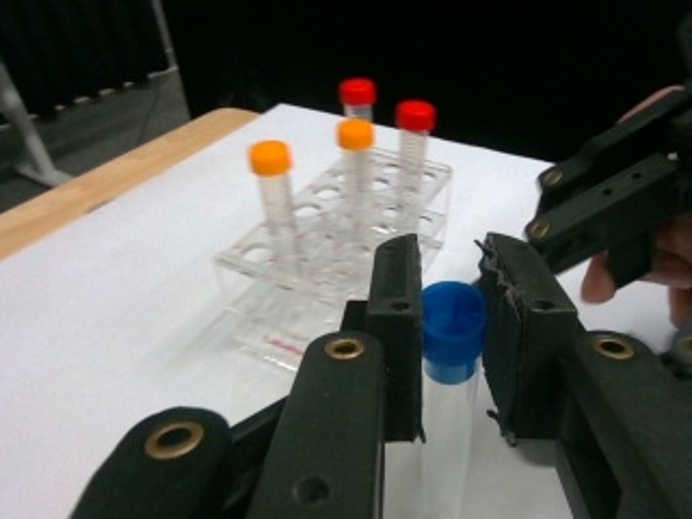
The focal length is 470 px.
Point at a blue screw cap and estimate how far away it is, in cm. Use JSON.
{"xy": [450, 329], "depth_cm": 8.7}
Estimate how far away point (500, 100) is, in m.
0.895
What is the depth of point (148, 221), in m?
0.391
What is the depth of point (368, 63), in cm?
106.4
